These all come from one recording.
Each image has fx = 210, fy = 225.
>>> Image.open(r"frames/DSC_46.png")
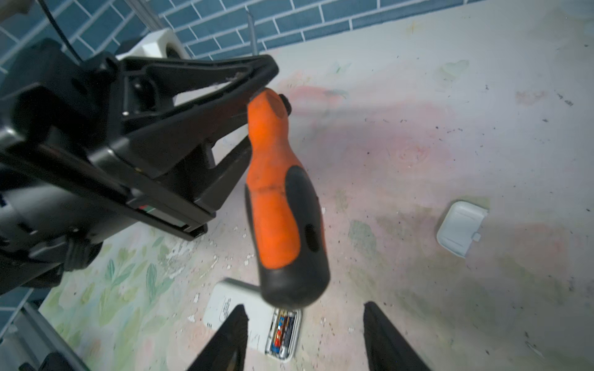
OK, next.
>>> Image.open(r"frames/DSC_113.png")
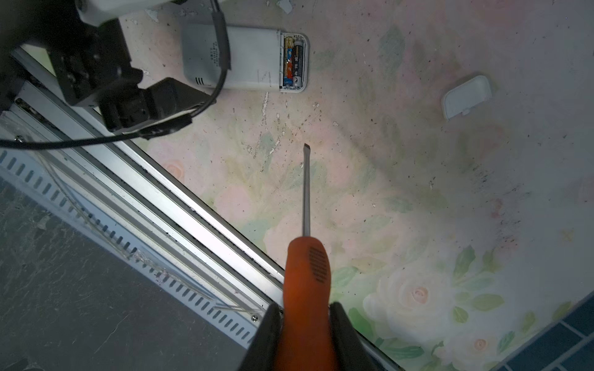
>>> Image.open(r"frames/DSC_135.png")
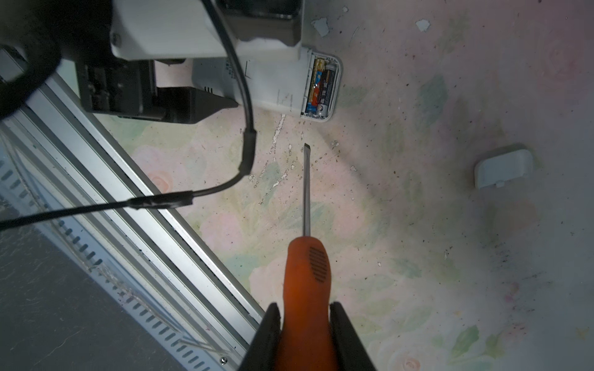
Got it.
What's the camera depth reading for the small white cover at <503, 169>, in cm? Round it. The camera is separated from the small white cover at <503, 169> by 22 cm.
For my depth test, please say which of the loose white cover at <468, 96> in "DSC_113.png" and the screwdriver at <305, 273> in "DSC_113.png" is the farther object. Out of the loose white cover at <468, 96> in "DSC_113.png" and the screwdriver at <305, 273> in "DSC_113.png", the one further from the camera is the loose white cover.
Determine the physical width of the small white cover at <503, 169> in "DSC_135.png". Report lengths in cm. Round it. A gripper closing on the small white cover at <503, 169> in "DSC_135.png" needs an opening of about 3 cm.
